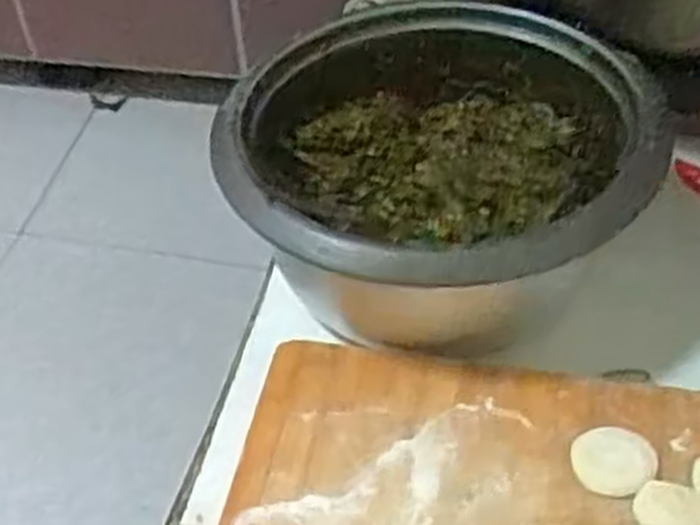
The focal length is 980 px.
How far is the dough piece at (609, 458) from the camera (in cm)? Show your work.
Endpoints: (569, 461), (658, 461)
True size ≈ 4.6 cm
Size in the image = 658 − 569 = 89 px
Distance = focal length × true size / size in the image = 980 × 4.6 / 89 = 50.7 cm
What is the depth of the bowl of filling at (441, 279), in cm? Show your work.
Endpoints: (210, 168), (668, 168)
True size ≈ 28.1 cm
Size in the image = 668 − 210 = 458 px
Distance = focal length × true size / size in the image = 980 × 28.1 / 458 = 60.1 cm
